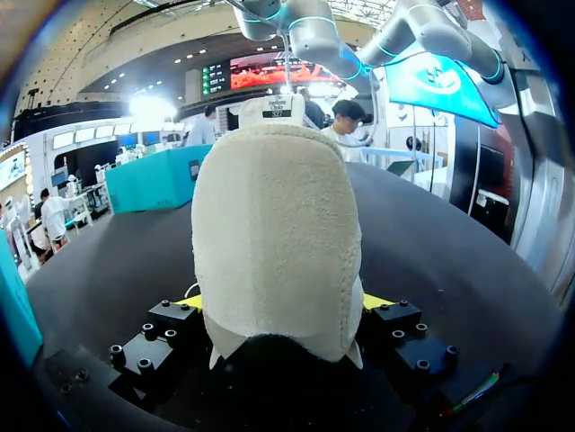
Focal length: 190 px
The point at [388, 77]: how much farther than the point at [297, 330]? Answer: approximately 84.6 cm
What depth does the camera see the point at [143, 203] at? Answer: approximately 39.7 cm
Depth of the point at [279, 157] from the viewer? Answer: approximately 5.1 cm
Out of the point at [253, 86] and the point at [164, 157], which one is the farther away? Answer: the point at [253, 86]
Work out how far the point at [172, 121] is from the camera's viewpoint. Answer: approximately 474.6 cm
